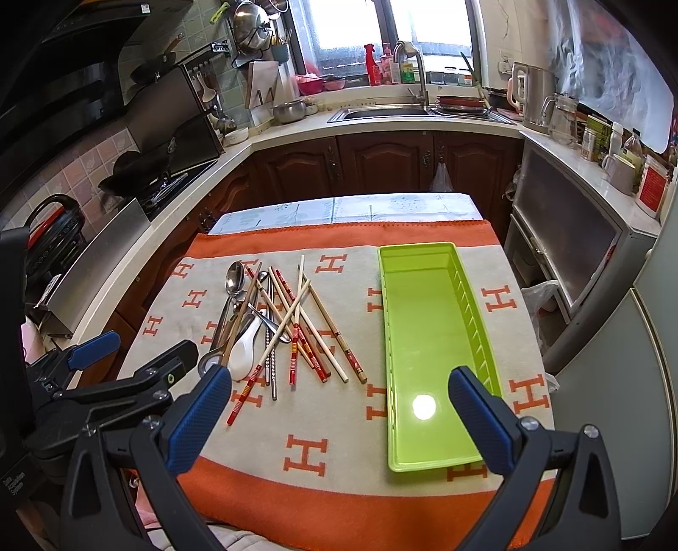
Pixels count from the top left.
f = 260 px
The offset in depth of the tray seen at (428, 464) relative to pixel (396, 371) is -10.0 centimeters.
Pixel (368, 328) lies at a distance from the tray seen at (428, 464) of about 19.0 centimeters.
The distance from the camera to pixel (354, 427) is 25.3 centimeters.
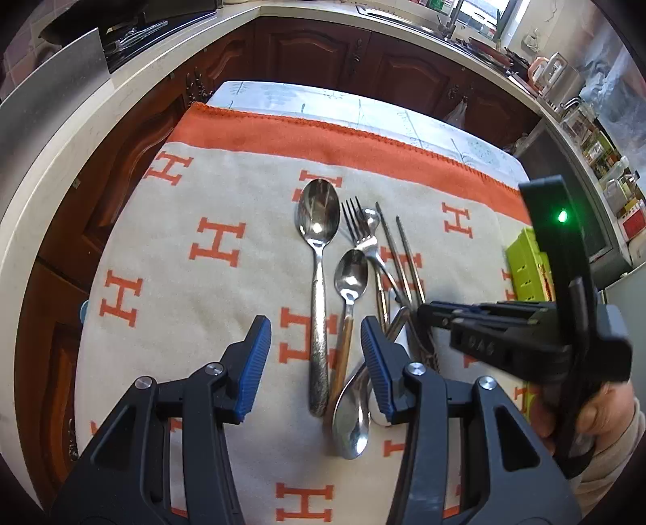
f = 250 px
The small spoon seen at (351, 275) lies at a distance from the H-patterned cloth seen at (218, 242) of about 12.1 centimeters.
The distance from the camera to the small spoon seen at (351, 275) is 21.2 centimeters.
